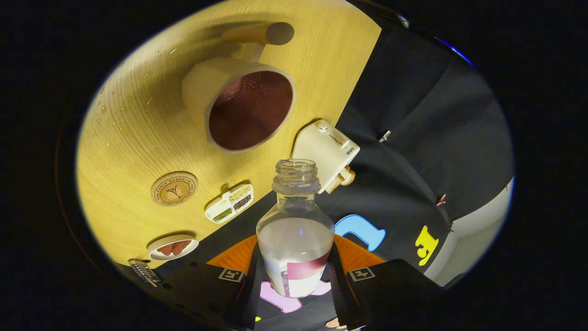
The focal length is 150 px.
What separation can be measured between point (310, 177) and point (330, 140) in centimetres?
31.5

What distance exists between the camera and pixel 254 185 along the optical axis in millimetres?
463

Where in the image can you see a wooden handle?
(259, 33)

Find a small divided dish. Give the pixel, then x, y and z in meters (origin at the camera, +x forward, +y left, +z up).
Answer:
(230, 202), at (0.342, 0.169, -0.090)

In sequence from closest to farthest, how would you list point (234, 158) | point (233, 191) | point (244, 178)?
point (234, 158) < point (233, 191) < point (244, 178)

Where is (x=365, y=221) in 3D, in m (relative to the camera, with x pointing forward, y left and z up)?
(0.679, -0.345, -0.296)

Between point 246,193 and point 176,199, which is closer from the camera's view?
point 176,199

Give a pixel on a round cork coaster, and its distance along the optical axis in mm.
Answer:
(174,189), 184 mm

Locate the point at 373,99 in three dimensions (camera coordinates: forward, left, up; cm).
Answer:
(80.7, -50.2, 55.6)

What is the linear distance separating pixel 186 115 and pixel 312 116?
1.146ft

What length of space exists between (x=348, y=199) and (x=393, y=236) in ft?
1.302

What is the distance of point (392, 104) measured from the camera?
0.752 meters

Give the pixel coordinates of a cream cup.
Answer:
(197, 88)

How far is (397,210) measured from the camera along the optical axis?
73.9 cm

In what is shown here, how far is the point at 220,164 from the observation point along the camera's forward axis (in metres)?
0.262

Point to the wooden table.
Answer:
[137,133]

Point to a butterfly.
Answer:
(173, 247)

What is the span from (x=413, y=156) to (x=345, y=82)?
0.841 metres

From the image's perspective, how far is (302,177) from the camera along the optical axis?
0.298 ft

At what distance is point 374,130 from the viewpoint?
935mm

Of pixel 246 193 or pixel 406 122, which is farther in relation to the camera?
pixel 406 122

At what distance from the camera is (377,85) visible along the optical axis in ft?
2.391

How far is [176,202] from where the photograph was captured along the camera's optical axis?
0.668ft
